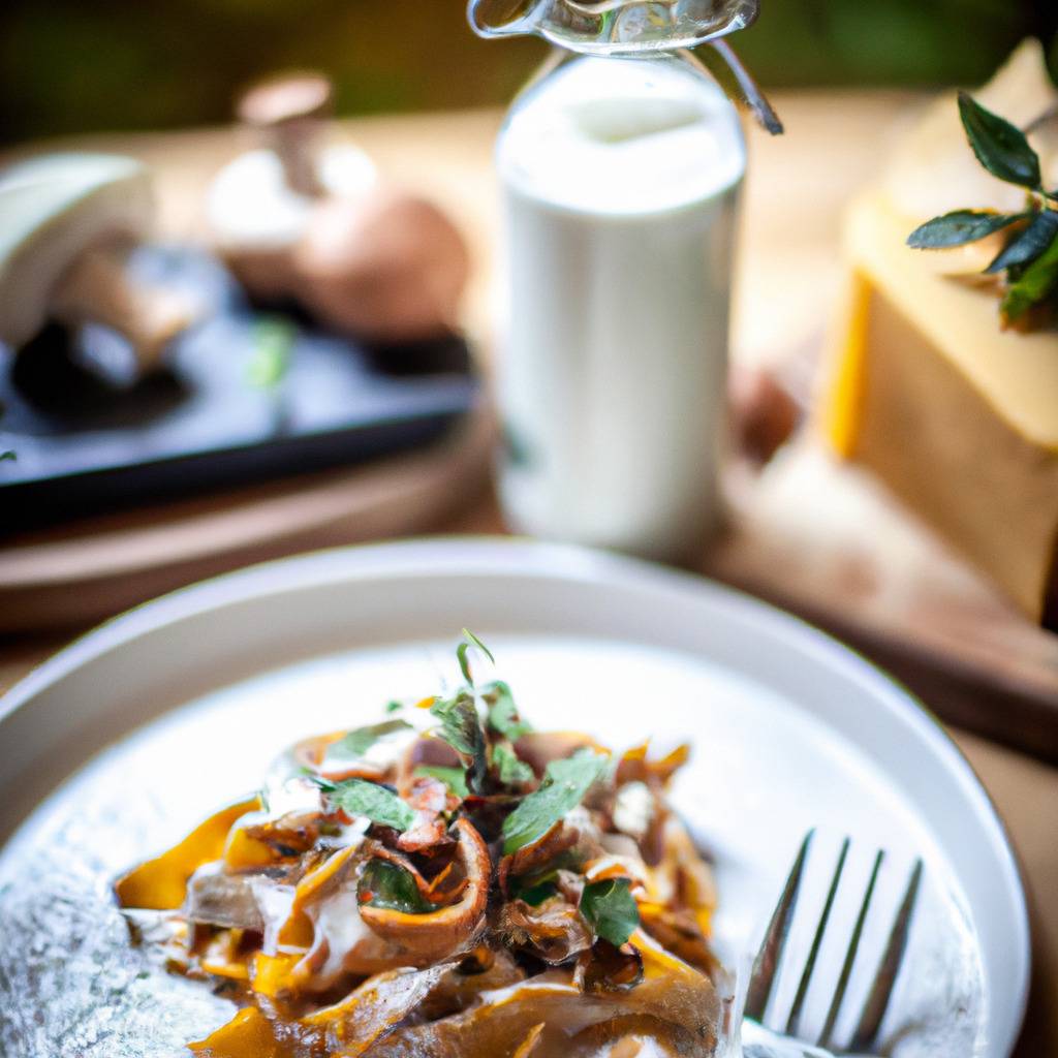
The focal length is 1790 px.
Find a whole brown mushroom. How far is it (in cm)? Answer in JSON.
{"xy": [382, 267], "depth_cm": 57.0}
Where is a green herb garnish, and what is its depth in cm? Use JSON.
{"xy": [464, 735], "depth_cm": 39.2}
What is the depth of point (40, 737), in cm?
44.8
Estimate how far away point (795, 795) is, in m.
0.447
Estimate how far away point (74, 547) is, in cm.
52.9
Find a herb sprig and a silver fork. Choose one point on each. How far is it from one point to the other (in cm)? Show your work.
Herb sprig: pixel (554, 798), depth ≈ 39.1 cm
Silver fork: pixel (841, 985), depth ≈ 40.0 cm
Offset across the image ≈ 7.7 cm
Depth offset = 40.0 - 39.1 = 0.9 cm
Straight-line distance = sqrt(offset across the image^2 + depth offset^2) = sqrt(7.7^2 + 0.9^2) = 7.8 cm
